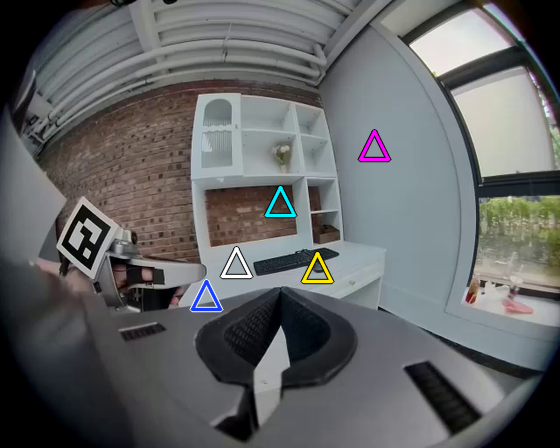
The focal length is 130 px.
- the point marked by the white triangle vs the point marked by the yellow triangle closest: The point marked by the yellow triangle
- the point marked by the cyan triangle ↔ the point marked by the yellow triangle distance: 29.2 in
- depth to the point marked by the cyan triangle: 45.1 in
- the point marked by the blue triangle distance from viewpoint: 16.0 in
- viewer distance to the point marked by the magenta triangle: 32.5 in
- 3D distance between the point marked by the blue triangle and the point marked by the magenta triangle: 54.6 in
